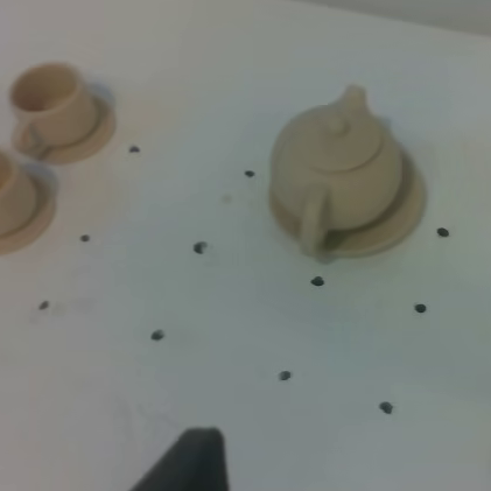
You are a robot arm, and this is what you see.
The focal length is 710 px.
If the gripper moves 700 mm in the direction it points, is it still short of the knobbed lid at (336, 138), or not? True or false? False
